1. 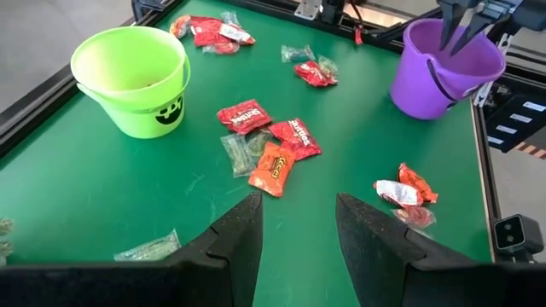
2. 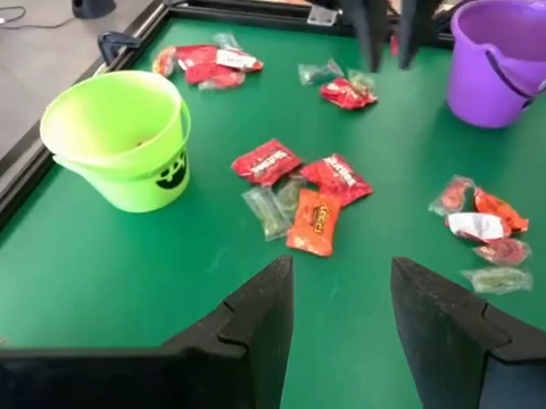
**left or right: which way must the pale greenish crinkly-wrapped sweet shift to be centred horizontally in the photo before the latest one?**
right

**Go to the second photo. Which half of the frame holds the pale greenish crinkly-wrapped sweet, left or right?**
right

